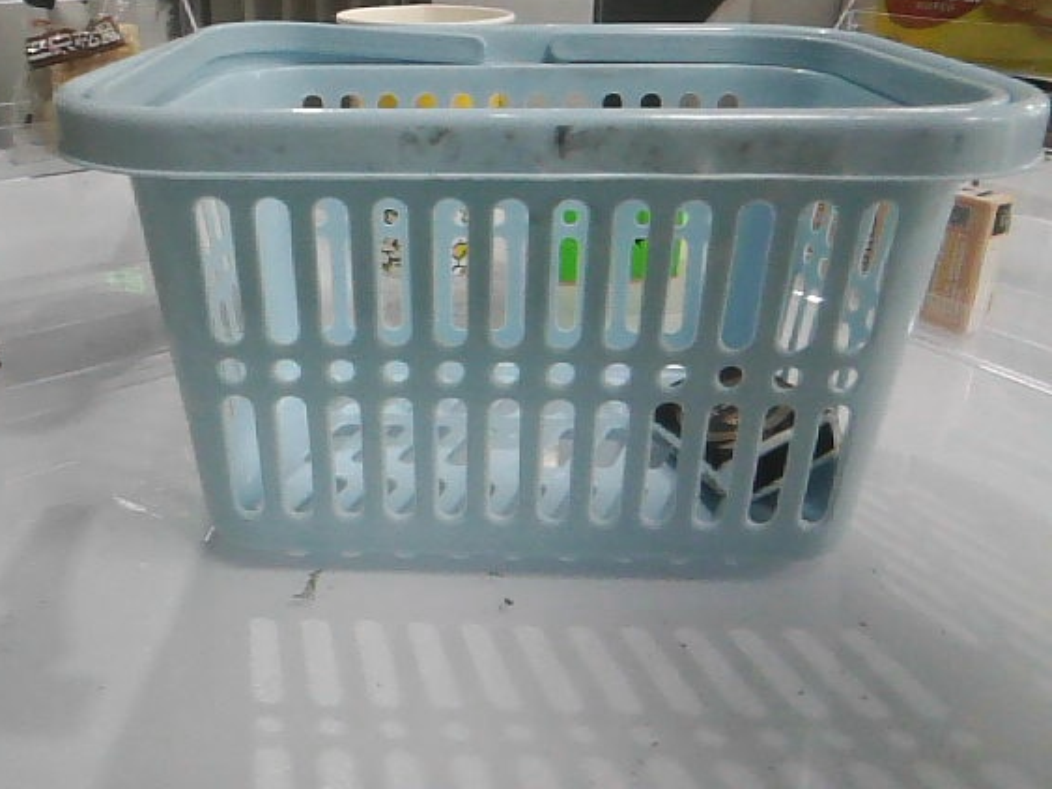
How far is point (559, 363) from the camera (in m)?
0.313
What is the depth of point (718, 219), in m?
0.287
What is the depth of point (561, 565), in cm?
36.6
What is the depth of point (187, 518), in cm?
39.4
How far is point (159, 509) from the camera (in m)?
0.401
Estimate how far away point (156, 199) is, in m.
0.300
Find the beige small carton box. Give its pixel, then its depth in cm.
(985, 217), 52.3 cm
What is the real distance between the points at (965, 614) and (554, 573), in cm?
15.1
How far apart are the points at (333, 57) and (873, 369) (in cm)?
30.0
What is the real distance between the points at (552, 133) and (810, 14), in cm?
157.4
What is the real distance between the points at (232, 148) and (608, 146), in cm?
10.7
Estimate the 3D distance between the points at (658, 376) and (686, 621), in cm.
9.4
